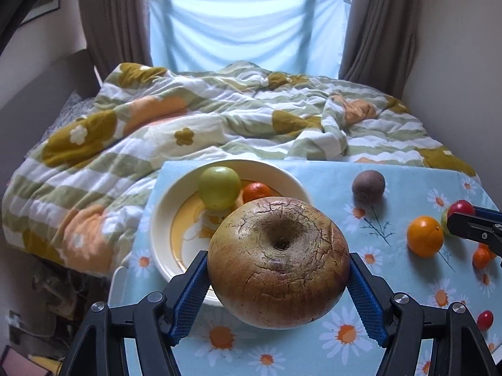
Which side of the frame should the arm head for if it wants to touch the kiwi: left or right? right
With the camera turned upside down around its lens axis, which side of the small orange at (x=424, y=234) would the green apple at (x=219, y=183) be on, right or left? right
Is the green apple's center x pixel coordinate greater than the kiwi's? no
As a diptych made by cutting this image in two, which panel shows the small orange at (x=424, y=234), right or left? right
